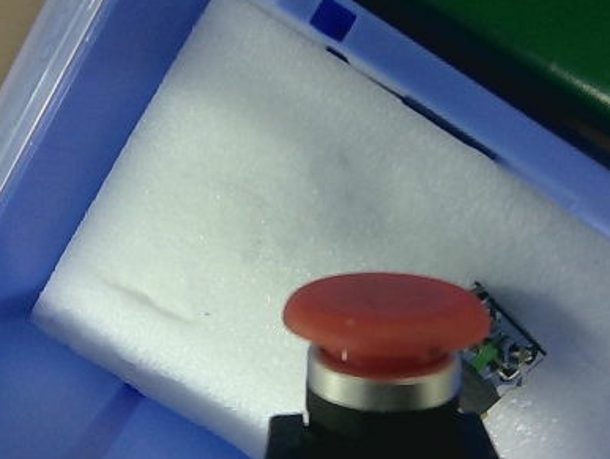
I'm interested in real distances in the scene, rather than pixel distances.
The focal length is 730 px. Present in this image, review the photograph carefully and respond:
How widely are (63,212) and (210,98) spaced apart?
0.080 metres

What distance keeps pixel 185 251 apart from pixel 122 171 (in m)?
0.045

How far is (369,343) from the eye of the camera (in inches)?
5.63

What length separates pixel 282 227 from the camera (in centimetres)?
32.1

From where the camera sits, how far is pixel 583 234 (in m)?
0.309

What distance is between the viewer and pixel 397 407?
139mm

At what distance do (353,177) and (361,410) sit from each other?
18.3 centimetres

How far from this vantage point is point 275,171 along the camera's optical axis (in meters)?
0.317

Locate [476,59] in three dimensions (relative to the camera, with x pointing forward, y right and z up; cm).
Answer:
(26.2, 6.3, 6.2)

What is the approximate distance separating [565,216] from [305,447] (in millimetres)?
201

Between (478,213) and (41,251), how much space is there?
0.191m

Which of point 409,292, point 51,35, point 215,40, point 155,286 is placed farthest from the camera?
point 155,286

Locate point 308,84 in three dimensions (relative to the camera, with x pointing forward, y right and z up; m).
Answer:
(0.308, 0.001, 0.062)

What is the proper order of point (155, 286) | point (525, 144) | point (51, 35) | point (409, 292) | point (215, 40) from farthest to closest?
point (155, 286)
point (215, 40)
point (51, 35)
point (525, 144)
point (409, 292)

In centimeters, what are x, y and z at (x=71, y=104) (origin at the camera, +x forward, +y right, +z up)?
(28.4, -9.1, 4.9)

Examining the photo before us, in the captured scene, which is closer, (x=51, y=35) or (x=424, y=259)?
(x=51, y=35)

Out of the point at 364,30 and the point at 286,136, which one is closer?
the point at 364,30

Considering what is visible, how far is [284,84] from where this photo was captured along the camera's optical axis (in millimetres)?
309

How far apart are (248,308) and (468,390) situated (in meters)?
0.102

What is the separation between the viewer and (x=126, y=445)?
0.314m

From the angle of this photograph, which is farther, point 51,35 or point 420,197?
point 420,197

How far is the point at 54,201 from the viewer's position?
1.014 ft

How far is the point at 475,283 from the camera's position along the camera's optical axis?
0.316m
